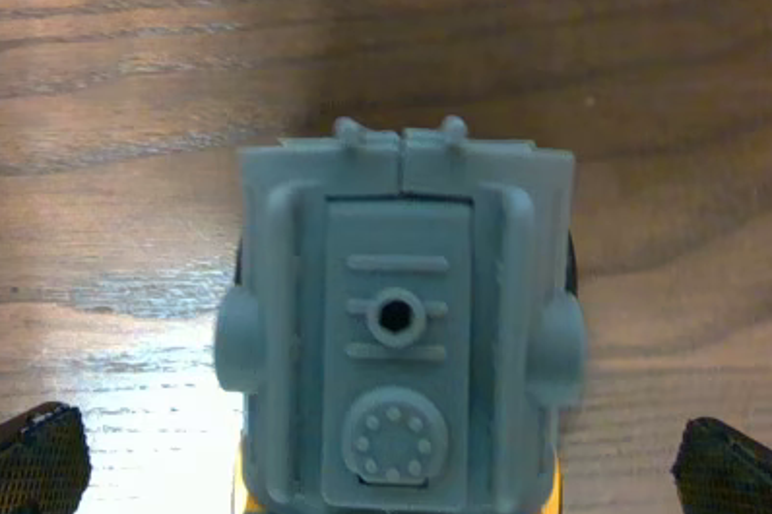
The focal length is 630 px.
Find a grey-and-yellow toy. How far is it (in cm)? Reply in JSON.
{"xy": [402, 330], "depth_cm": 7.6}
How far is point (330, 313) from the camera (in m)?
0.077
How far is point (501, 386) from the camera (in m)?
0.077
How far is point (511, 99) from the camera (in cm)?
13.8
